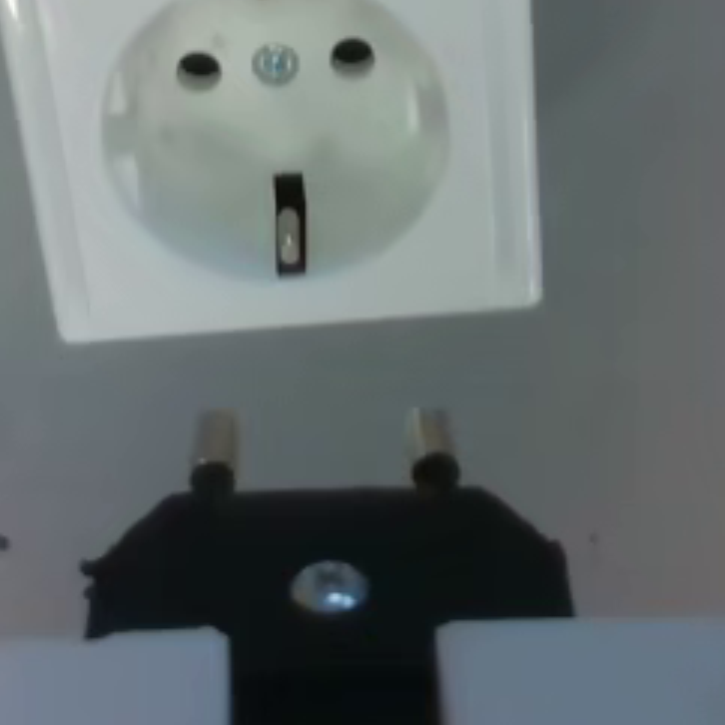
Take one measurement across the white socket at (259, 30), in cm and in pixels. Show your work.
Actual size ≈ 5.7 cm
Edges: (6, 51), (526, 8)
Apparent size = √((526 - 6)² + (51 - 8)²) = 522 px
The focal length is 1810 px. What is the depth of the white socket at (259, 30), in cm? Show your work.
Distance = focal length × actual size / apparent size = 1810 × 5.7 / 522 = 19.8 cm
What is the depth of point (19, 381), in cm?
28.0
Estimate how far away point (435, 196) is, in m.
0.210
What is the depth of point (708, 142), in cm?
26.1
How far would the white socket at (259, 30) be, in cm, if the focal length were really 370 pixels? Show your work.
Distance = focal length × actual size / apparent size = 370 × 5.7 / 522 = 4.0 cm
